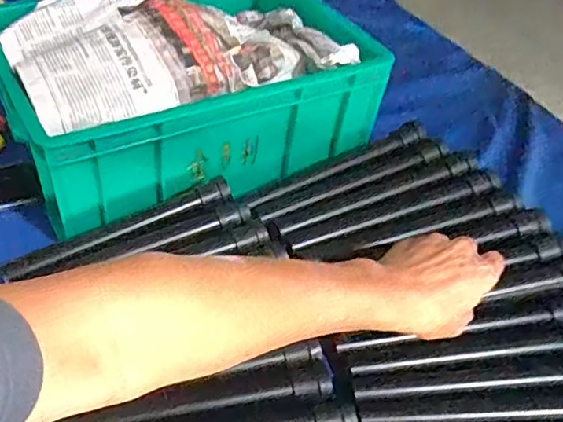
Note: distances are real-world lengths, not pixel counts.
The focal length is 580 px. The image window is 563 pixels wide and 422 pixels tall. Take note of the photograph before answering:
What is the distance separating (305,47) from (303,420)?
1.407ft

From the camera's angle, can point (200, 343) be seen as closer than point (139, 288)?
No

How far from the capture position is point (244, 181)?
66.9cm

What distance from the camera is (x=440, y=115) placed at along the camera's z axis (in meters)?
0.880

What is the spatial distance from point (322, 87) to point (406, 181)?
13.7cm

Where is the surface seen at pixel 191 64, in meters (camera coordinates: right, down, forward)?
(-0.098, -0.155, 0.634)

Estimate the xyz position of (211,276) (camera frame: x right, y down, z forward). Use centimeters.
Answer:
(-4.1, 3.8, 33.3)

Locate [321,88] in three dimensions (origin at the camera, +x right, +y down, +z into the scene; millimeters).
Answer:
(39, -127, 646)

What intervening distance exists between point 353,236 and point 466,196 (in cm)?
13.8

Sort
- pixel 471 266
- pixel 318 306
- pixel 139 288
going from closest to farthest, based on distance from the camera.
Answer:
pixel 139 288 → pixel 318 306 → pixel 471 266

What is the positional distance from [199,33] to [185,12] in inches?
1.49

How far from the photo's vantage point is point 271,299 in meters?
0.360

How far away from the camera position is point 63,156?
20.35 inches

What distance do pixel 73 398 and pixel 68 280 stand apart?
0.060 metres

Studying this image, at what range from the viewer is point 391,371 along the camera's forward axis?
0.517 m

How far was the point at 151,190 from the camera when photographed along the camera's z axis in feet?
2.016

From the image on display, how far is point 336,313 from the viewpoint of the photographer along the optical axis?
1.301ft

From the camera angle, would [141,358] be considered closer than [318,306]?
Yes

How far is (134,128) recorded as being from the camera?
0.545 metres

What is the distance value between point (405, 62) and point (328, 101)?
33.6 cm

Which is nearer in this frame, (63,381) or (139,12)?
(63,381)

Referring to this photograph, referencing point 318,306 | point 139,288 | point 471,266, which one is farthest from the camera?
point 471,266

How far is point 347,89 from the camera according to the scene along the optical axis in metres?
0.666
